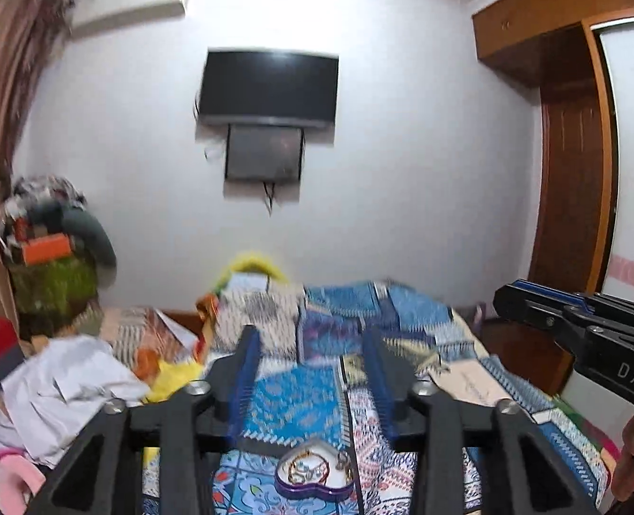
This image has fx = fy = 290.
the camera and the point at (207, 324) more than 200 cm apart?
No
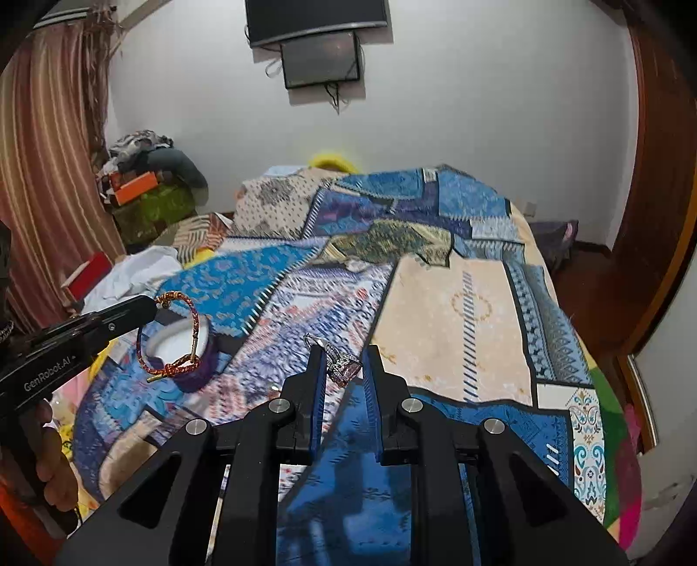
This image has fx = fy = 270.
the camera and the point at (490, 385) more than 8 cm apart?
Yes
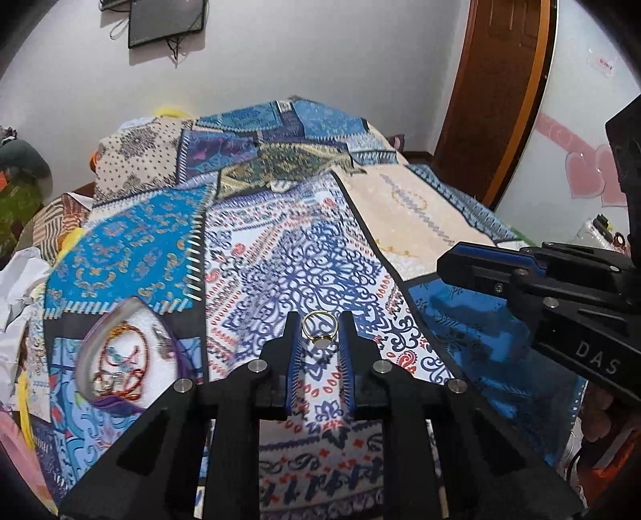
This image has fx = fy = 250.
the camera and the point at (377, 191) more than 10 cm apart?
Yes
